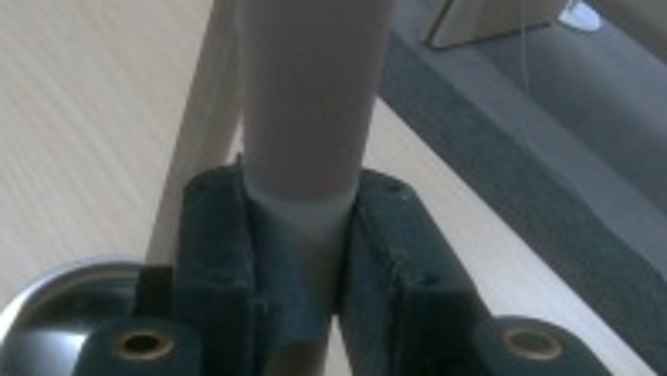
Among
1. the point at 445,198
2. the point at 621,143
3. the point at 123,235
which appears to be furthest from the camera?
the point at 621,143

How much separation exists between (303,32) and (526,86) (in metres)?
2.058

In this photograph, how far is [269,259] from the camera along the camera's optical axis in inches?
3.70

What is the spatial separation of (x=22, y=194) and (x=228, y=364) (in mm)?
373

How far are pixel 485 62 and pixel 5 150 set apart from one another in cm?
177.4

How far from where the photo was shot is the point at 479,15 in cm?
203.1

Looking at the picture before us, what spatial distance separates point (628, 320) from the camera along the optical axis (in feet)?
5.111

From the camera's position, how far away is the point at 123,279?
15.21 inches

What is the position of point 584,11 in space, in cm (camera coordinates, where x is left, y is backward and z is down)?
(-75.5, -238.8, -54.3)

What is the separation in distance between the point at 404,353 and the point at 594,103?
7.091 ft

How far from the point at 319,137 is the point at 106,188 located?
0.377 meters

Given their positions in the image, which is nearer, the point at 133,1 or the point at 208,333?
the point at 208,333

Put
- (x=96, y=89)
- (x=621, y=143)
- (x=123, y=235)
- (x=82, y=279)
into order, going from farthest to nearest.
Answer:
1. (x=621, y=143)
2. (x=96, y=89)
3. (x=123, y=235)
4. (x=82, y=279)

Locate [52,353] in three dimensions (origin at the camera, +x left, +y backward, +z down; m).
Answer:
(0.137, -0.344, 0.081)

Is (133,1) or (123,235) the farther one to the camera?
(133,1)

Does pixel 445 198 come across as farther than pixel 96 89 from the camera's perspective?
Yes

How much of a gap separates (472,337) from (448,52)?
6.619 feet

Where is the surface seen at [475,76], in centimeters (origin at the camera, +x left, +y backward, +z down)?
(-36.2, -200.2, -29.4)

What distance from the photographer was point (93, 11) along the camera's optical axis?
54.9 cm

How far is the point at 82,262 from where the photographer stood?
15.11 inches

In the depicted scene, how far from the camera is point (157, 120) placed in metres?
0.492

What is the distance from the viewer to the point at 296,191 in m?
0.092

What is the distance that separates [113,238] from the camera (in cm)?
41.1
